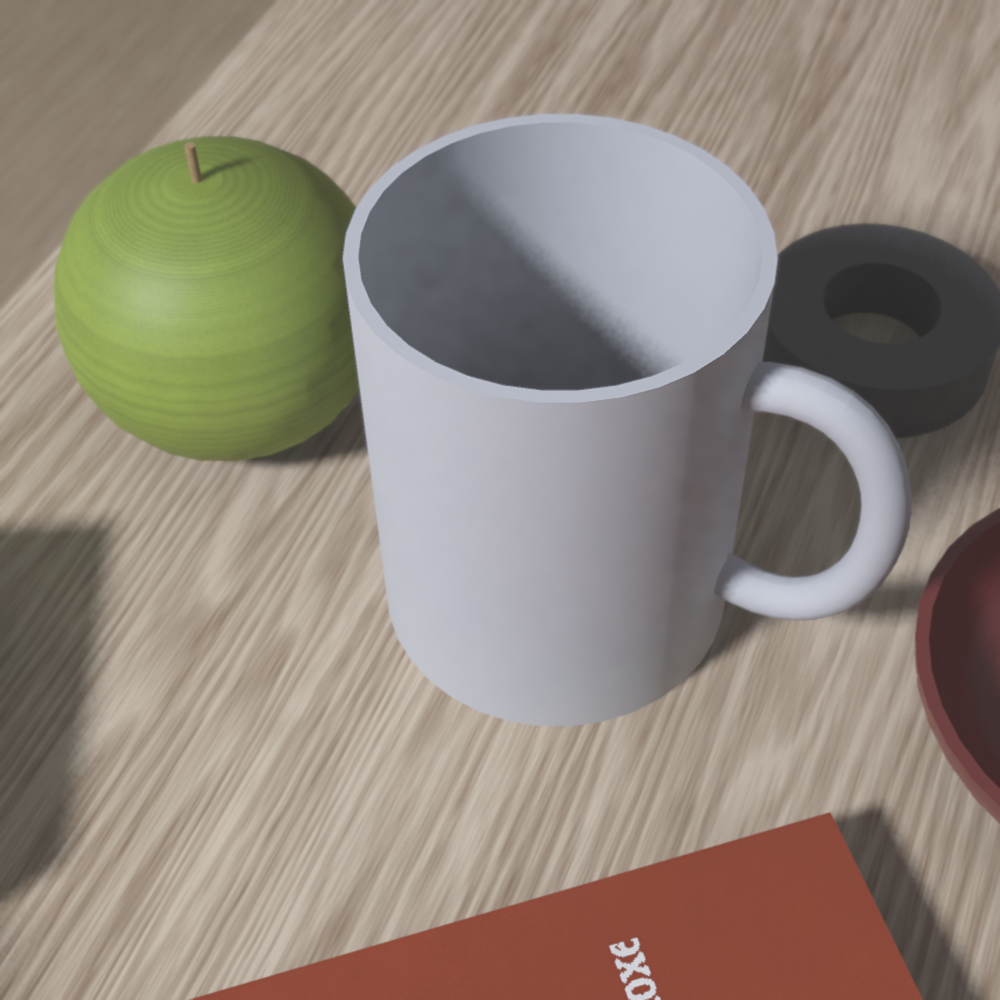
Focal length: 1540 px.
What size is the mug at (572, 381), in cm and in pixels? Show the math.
True size ≈ 13.5 cm
Endpoints: (454, 133), (703, 657)
Size in pixels = √((703 − 454)² + (657 − 133)²) = 580 px
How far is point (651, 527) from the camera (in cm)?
30.8
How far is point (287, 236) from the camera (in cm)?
36.4
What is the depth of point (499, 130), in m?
0.33
